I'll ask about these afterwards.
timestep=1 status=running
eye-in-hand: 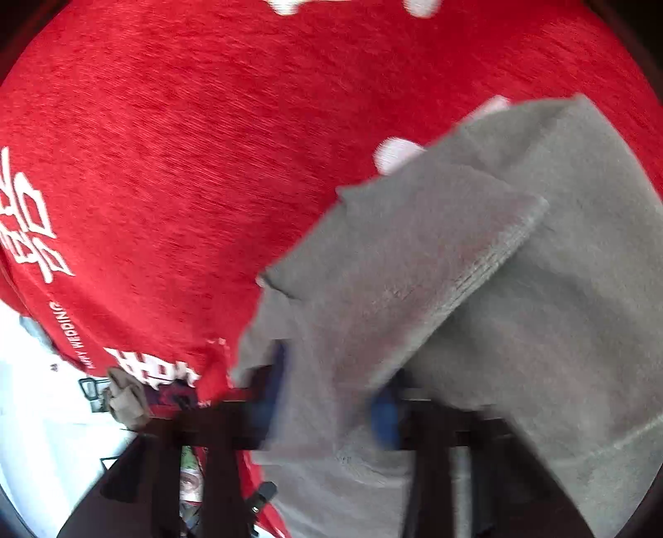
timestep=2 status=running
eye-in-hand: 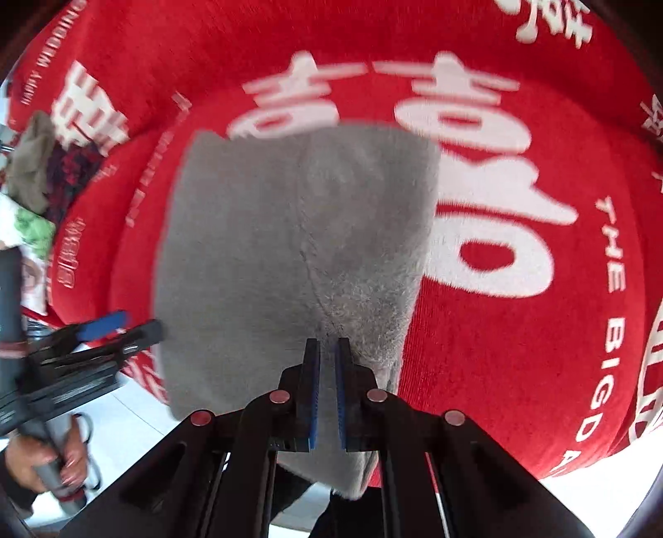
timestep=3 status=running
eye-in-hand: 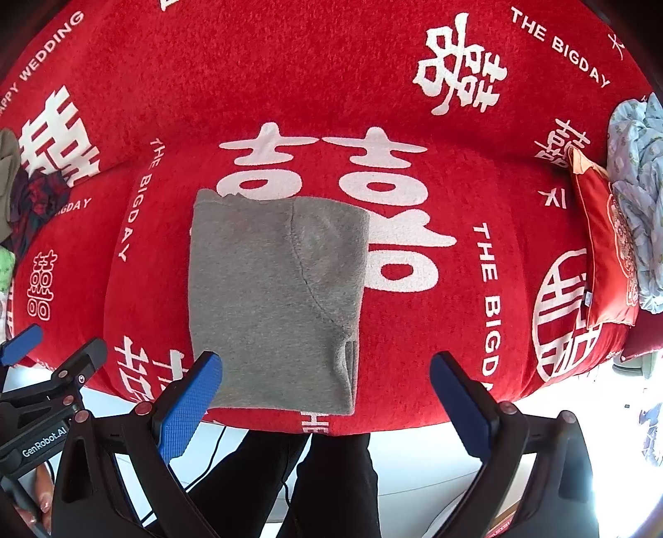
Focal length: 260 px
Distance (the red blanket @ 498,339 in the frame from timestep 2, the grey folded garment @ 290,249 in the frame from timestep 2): 163 millimeters
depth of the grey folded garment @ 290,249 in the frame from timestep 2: 155 millimeters
